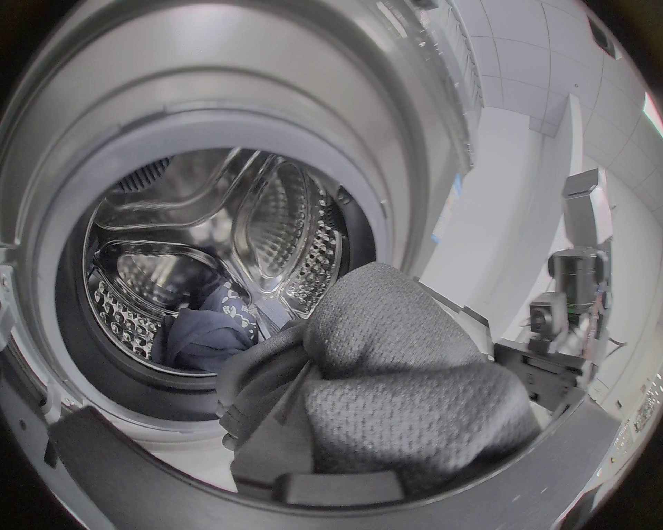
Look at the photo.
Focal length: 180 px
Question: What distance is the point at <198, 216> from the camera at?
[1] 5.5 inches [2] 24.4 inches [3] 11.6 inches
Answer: 3

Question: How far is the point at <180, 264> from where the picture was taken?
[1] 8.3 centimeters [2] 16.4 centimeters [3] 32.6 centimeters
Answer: 3

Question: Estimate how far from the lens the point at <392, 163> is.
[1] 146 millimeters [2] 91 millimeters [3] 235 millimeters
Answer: 1

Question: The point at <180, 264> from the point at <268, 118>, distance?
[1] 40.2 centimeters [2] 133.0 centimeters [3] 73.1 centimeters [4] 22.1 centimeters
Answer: 1

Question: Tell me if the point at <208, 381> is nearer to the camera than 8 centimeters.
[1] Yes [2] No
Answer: 2

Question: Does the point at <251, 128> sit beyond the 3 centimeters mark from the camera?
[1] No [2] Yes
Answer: 2

